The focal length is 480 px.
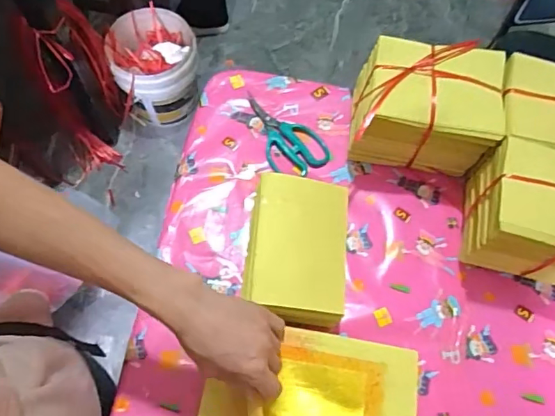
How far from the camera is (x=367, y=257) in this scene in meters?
0.625

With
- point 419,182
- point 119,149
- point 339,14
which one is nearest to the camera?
point 419,182

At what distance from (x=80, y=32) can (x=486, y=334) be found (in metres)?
1.138

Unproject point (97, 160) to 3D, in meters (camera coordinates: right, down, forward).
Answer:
(-0.556, -0.147, 1.481)

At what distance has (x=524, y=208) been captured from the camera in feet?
1.699

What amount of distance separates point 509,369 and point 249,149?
1.422 feet

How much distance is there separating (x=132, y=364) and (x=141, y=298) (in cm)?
20.2

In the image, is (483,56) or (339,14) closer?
(483,56)

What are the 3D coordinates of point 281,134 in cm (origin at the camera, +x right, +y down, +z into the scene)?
(0.6, -10.4, 68.1)

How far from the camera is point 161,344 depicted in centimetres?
57.3

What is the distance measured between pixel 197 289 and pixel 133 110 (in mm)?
1183

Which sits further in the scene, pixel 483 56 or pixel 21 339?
pixel 483 56

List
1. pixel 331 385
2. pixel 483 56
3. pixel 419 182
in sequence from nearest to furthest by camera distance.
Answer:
pixel 331 385, pixel 483 56, pixel 419 182

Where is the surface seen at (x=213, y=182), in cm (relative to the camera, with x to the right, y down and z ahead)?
(-8.7, -3.5, 65.1)

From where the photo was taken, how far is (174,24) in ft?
4.465

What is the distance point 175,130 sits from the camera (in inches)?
59.86

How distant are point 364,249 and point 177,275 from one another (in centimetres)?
29.0

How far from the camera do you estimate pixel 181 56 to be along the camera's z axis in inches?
51.71

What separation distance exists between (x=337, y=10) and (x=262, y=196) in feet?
4.266

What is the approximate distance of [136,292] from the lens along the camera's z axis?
1.309 ft

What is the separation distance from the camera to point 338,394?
52.5 cm

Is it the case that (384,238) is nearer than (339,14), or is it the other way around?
(384,238)

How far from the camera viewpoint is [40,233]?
369 millimetres
